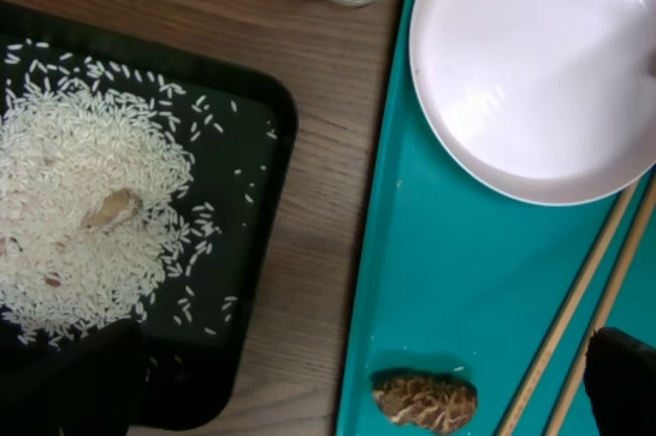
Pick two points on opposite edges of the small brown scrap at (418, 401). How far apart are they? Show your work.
Physical span ≈ 6.2 cm
Edges: (373, 398), (476, 407)
Span in pixels = √((476 - 373)² + (407 - 398)²) = 103 px
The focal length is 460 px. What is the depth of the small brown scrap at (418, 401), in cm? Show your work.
Depth = focal length · physical span / span in pixels = 460 · 6.2 / 103 = 27.7 cm
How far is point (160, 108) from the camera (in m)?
0.258
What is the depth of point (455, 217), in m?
0.288
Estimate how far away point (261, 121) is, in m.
0.268
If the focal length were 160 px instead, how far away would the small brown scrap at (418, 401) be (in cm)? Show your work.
Depth = focal length · physical span / span in pixels = 160 · 6.2 / 103 = 9.6 cm
